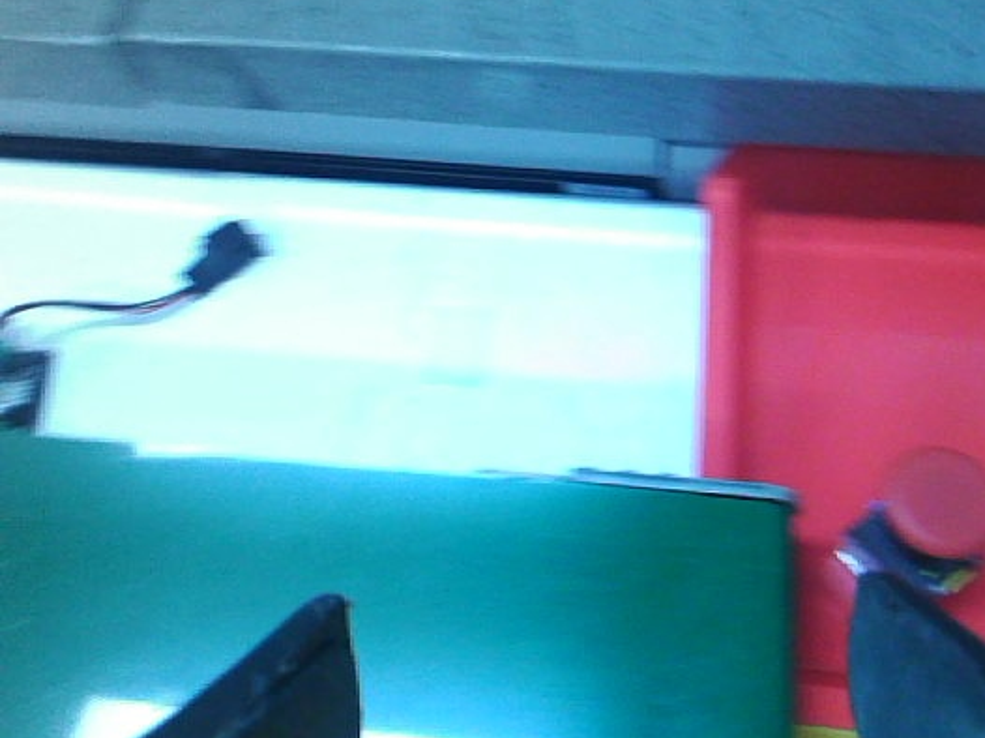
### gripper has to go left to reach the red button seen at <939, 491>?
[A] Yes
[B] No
B

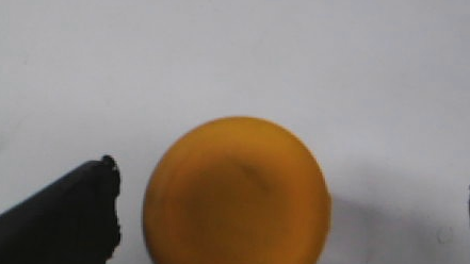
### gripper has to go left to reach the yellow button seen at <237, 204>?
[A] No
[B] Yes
B

